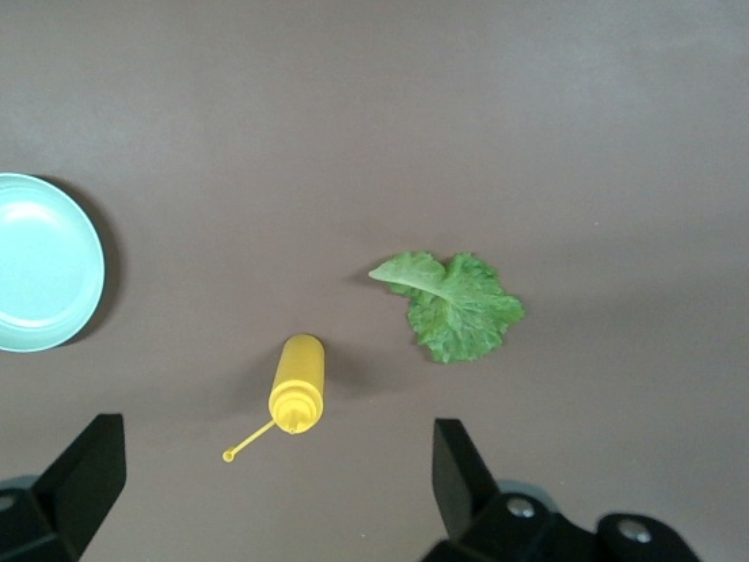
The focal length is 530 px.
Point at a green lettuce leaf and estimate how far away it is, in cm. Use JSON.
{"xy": [460, 311], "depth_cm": 56.1}
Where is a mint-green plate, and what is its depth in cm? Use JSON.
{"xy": [14, 255], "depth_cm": 58.5}
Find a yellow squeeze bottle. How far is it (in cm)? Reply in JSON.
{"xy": [297, 386], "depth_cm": 45.4}
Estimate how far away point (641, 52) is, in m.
0.534
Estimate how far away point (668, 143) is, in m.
0.546
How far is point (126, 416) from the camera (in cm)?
61.4
